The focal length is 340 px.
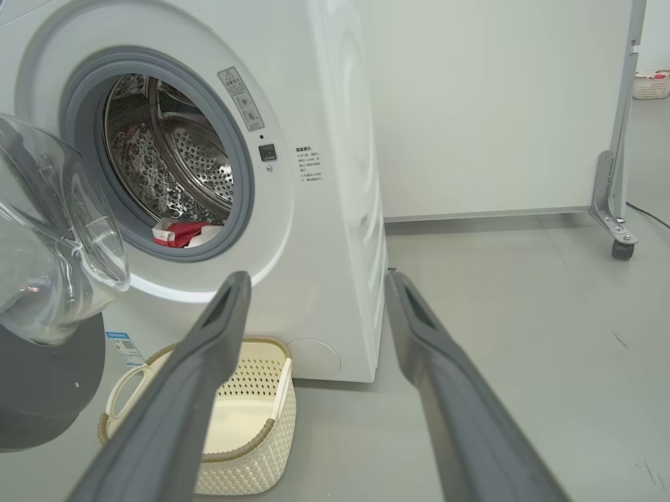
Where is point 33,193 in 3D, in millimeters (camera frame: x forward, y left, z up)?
(306, 297, 57)

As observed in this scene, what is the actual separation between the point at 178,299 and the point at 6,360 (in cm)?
31.1

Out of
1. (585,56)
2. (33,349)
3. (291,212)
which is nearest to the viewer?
(33,349)

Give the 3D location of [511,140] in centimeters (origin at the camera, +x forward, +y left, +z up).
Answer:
(84.7, -41.3, 26.1)

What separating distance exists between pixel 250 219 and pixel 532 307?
561 mm

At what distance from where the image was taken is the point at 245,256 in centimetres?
48.9

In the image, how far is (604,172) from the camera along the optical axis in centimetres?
85.8

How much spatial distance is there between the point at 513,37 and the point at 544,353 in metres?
0.630

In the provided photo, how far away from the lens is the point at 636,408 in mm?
488

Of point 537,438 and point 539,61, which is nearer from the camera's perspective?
point 537,438

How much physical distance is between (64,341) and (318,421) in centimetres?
37.2

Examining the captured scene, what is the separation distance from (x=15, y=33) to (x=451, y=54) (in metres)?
0.771

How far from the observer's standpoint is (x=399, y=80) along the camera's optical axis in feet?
2.647

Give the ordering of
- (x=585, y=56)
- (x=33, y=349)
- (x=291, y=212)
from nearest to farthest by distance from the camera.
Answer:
1. (x=33, y=349)
2. (x=291, y=212)
3. (x=585, y=56)

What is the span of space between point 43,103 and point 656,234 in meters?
1.198

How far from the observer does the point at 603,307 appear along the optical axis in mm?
659

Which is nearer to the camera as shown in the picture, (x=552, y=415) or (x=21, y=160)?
(x=21, y=160)

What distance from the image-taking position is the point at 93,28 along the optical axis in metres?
0.349

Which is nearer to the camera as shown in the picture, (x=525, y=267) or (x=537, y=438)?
(x=537, y=438)

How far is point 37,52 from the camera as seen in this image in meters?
0.369

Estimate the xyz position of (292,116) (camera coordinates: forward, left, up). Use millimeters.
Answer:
(359, 47, 142)

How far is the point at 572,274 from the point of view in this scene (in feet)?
2.481

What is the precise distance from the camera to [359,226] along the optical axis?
488mm
